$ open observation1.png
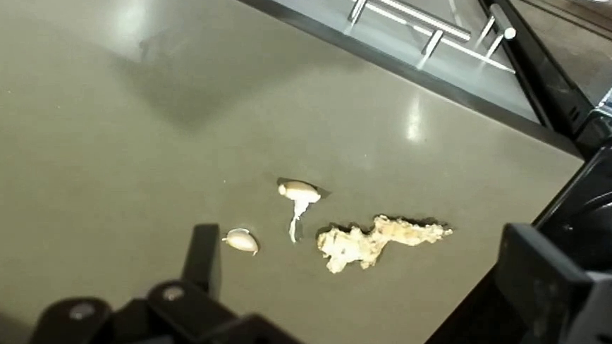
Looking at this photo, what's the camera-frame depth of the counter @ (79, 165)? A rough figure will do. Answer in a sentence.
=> It's about 473 mm away.
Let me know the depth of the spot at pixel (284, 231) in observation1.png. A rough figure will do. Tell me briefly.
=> Close to 465 mm.
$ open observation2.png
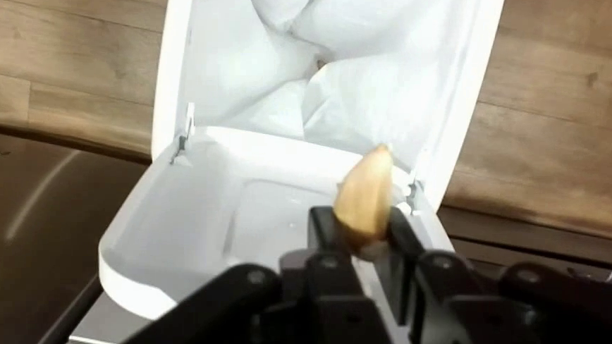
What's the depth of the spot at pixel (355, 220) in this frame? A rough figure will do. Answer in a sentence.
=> The spot at pixel (355, 220) sits about 156 mm away.
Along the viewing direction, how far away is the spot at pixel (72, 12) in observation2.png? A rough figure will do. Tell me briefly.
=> 1031 mm from the camera.
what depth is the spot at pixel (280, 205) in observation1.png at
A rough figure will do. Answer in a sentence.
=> The camera is 453 mm from the spot at pixel (280, 205) in observation1.png.
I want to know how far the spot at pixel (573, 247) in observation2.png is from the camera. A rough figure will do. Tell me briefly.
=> About 996 mm from the camera.
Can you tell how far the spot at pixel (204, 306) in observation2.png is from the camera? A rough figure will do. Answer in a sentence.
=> It's about 107 mm away.
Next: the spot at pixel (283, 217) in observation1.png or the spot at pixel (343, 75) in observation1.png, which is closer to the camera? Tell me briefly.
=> Closer: the spot at pixel (343, 75) in observation1.png
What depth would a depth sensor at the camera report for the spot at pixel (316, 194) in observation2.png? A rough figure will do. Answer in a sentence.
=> Its depth is about 510 mm.
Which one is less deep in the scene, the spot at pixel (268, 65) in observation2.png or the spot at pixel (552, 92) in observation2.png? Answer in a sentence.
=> That's the spot at pixel (268, 65) in observation2.png.
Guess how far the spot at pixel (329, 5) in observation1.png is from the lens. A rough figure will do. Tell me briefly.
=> Estimated at 479 mm.
